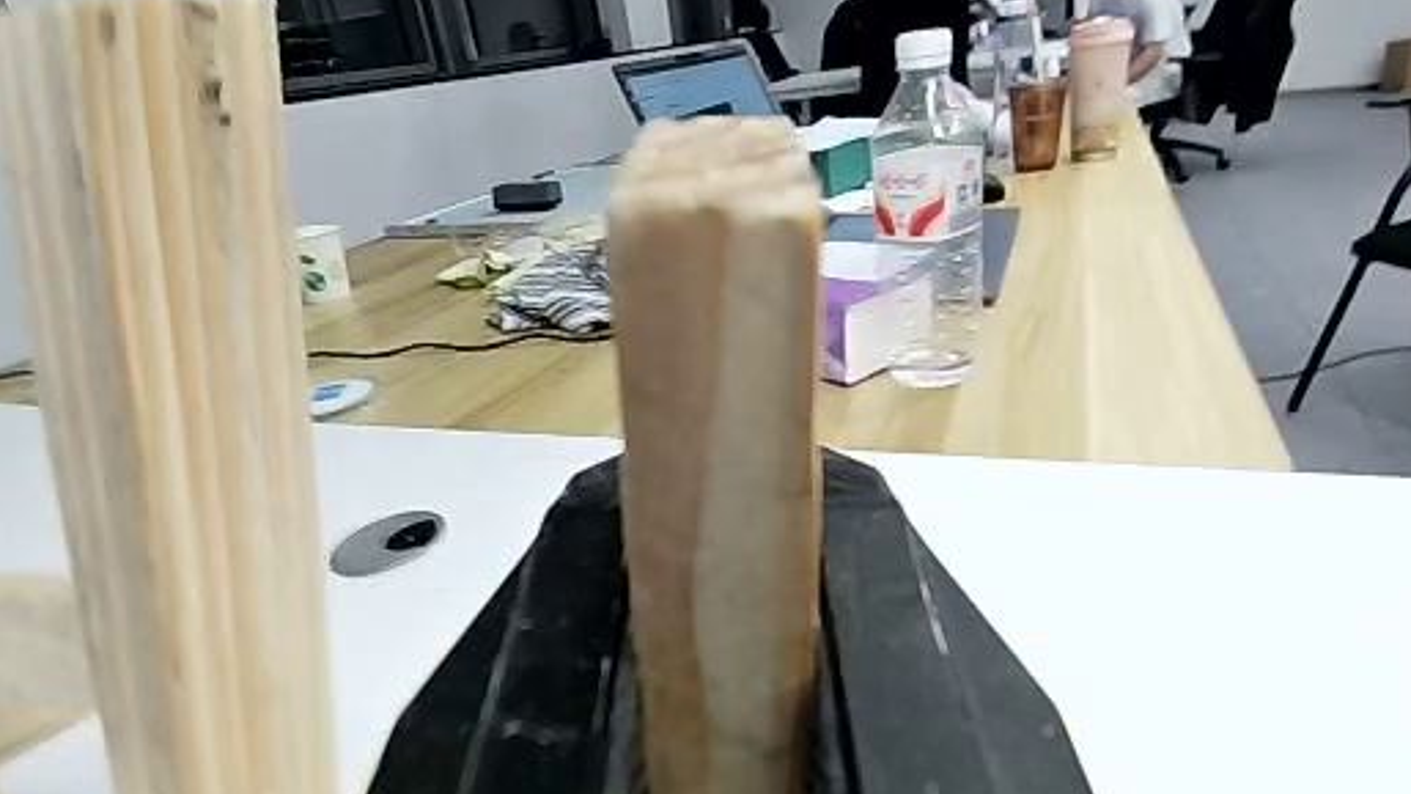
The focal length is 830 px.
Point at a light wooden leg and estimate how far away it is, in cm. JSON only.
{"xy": [726, 638], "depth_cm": 6.2}
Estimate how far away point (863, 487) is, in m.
0.078
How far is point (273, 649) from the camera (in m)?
0.126
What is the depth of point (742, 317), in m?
0.056
